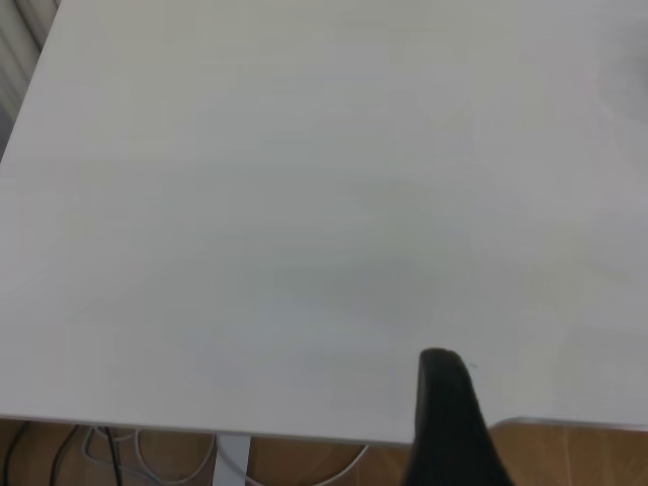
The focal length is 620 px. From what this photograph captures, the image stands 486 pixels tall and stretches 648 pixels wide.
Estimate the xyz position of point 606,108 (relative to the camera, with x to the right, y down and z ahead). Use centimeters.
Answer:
(25.4, -13.1, 57.7)

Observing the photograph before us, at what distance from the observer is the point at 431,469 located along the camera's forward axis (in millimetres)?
84

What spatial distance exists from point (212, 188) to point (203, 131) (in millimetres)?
63

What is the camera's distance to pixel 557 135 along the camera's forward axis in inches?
22.23

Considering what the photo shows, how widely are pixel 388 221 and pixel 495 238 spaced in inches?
3.55

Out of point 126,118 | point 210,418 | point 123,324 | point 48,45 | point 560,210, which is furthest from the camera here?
point 48,45

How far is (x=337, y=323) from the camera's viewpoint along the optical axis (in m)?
0.486

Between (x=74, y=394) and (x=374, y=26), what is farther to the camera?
(x=374, y=26)

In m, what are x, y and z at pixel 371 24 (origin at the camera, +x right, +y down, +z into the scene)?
(0.040, -0.226, 0.625)

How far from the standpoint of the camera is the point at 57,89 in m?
0.589

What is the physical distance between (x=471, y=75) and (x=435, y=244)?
7.35 inches

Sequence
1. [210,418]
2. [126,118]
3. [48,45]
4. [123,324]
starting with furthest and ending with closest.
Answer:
[48,45] > [126,118] > [123,324] > [210,418]

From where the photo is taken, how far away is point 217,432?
1.488 ft

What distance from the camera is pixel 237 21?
627mm

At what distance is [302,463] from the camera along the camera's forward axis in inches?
57.40

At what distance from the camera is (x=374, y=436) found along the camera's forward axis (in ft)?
1.466

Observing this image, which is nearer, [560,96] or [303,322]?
[303,322]

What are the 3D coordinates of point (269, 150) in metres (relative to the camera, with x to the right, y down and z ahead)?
(-0.055, -0.090, 0.559)

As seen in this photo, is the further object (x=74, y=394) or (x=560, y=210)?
(x=560, y=210)

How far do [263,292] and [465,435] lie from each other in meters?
0.413

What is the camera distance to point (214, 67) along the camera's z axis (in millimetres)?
601

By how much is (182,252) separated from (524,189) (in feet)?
0.973

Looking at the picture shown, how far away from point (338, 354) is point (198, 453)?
3.602 ft
